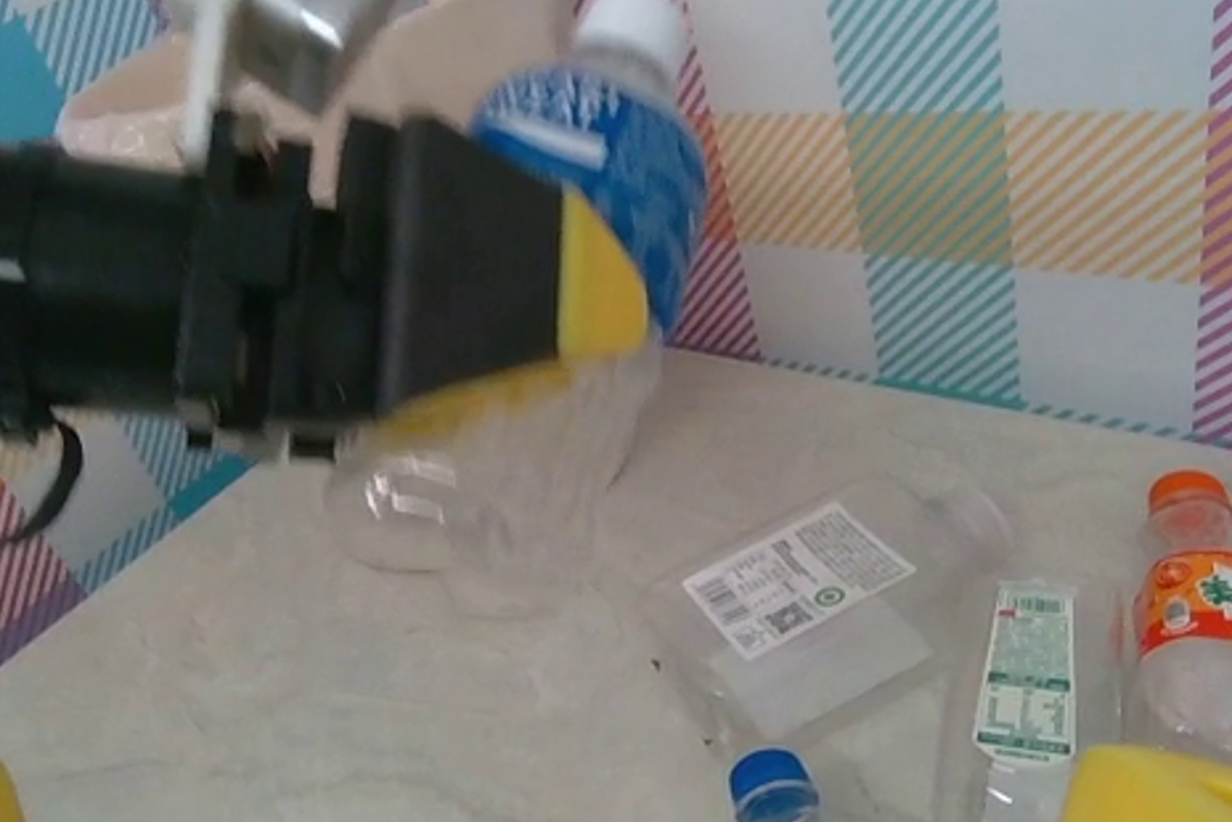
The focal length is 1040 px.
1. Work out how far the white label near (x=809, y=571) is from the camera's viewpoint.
The white label near (x=809, y=571) sits about 45.7 centimetres away.
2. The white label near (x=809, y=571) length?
8.3 centimetres end to end.
